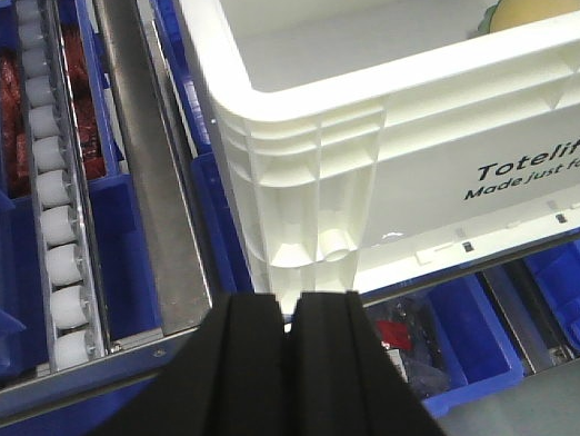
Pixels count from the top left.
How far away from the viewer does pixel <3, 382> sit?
37.3 cm

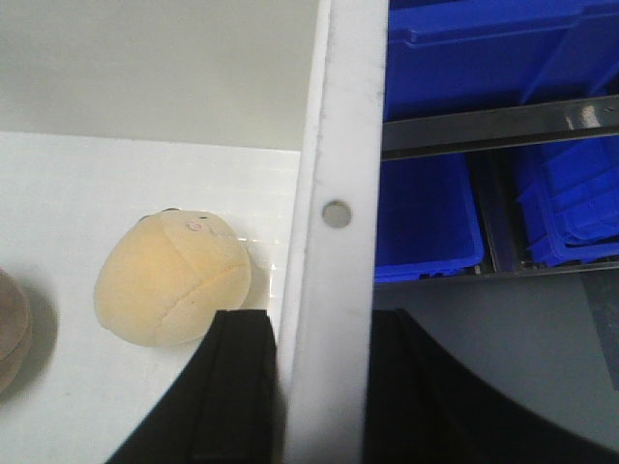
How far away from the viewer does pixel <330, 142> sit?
9.4 cm

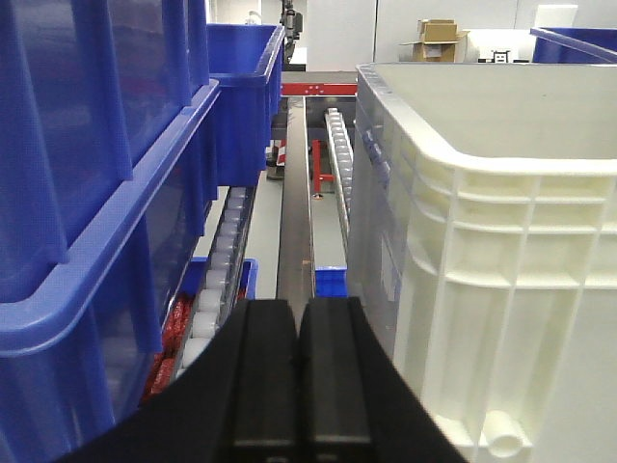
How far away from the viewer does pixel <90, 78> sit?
27.3 cm

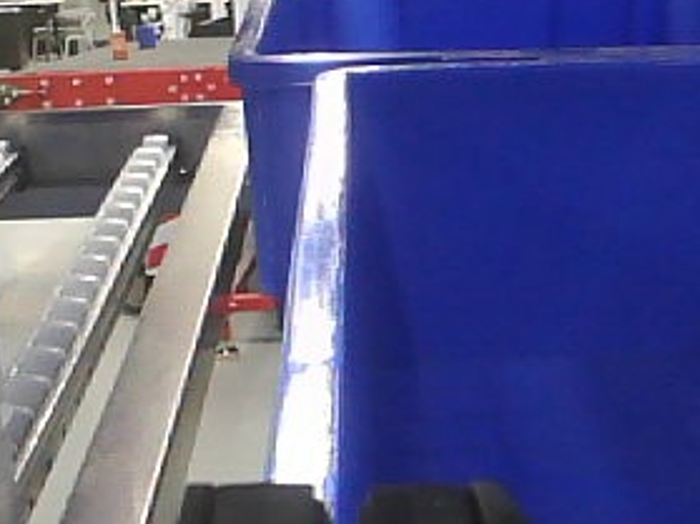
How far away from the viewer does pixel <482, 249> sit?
65.8 cm

